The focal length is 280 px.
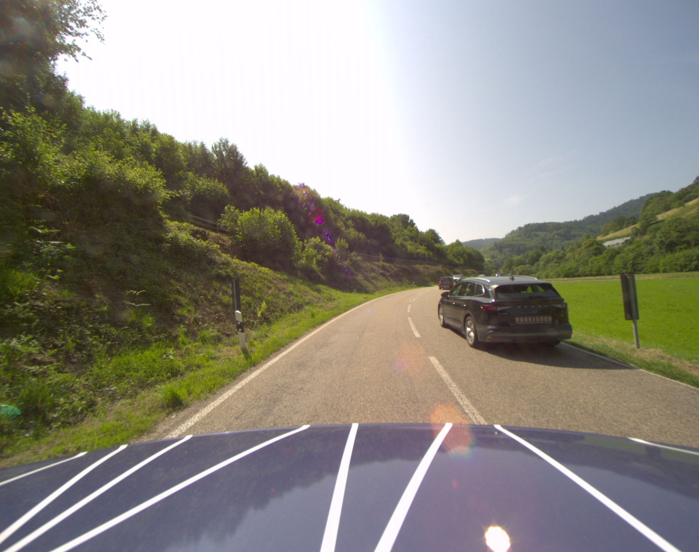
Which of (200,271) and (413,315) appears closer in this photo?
(200,271)

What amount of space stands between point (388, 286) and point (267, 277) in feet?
77.7

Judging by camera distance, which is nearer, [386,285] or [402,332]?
[402,332]

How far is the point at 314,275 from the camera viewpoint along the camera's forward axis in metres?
24.3

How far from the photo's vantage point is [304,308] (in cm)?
1270

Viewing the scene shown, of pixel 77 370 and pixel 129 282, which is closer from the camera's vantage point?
pixel 77 370

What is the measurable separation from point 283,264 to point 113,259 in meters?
12.5

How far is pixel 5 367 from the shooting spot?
3520mm

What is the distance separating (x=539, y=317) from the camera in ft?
13.4

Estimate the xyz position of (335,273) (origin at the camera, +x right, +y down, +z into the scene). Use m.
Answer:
(-1.39, -0.21, 29.50)

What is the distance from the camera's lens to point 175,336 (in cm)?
613

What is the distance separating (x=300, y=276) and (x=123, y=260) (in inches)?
545

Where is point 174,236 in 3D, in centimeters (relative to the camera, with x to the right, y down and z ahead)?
(-554, -125, 897)

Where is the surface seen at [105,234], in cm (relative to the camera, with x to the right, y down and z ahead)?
(-607, -103, 709)

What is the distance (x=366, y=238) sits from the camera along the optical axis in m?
48.8

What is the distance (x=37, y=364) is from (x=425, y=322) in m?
9.49

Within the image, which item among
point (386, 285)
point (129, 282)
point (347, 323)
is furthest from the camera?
point (386, 285)

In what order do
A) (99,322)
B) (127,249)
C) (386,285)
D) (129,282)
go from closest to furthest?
(99,322)
(129,282)
(127,249)
(386,285)

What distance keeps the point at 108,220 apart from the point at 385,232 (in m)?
49.0

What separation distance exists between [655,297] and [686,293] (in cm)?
458

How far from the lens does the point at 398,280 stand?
1603 inches

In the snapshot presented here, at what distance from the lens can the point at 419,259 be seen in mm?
57398

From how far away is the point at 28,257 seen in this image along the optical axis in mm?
5113
